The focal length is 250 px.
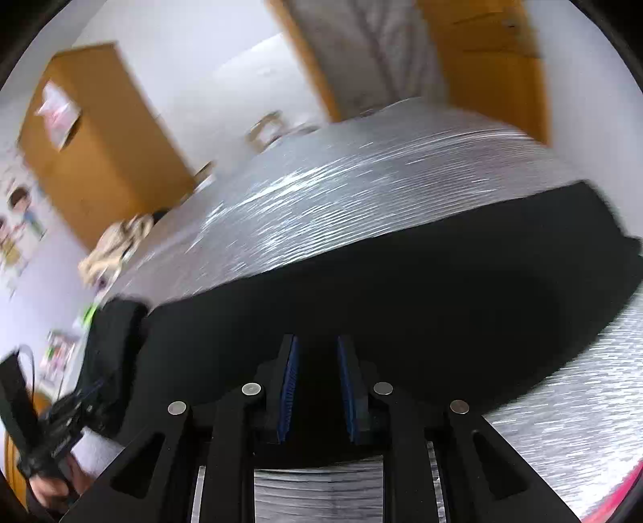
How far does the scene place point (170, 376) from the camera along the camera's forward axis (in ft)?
0.525

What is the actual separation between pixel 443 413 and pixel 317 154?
16.65 inches

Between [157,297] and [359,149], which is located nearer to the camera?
[157,297]

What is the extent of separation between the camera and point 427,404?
0.068m

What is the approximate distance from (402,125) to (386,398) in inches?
16.92

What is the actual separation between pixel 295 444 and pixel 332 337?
6.1cm

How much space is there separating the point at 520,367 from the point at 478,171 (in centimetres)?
19.6

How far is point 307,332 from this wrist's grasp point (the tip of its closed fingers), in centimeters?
1.3

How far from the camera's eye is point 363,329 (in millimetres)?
123

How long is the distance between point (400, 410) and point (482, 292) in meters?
0.078

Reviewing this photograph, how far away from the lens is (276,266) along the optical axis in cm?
21.6

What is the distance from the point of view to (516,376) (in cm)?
7.9

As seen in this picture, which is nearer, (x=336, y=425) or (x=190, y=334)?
(x=336, y=425)

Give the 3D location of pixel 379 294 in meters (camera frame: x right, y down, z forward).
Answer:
(0.032, 0.010, 0.132)

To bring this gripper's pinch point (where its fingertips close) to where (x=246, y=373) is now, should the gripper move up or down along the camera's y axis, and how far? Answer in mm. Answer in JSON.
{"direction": "down", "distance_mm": 22}

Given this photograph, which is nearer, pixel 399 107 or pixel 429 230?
pixel 429 230

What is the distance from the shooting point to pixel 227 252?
0.275m

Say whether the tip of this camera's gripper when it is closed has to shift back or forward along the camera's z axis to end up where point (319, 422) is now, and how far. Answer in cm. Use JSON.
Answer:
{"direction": "back", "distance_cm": 2.3}

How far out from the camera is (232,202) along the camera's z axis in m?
0.403

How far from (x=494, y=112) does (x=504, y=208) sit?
1109 millimetres

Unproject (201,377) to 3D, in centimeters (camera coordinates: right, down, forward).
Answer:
(-8.3, 7.0, 14.9)

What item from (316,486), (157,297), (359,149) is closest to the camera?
(316,486)

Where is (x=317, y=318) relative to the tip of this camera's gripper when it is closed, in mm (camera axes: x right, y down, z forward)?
(-3, -13, 11)

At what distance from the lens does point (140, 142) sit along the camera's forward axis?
0.983 metres

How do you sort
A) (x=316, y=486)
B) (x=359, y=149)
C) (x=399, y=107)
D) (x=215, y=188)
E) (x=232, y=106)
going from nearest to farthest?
(x=316, y=486)
(x=359, y=149)
(x=399, y=107)
(x=215, y=188)
(x=232, y=106)

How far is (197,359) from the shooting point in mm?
160

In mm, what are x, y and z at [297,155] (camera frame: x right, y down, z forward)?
(-46, -238, 446)
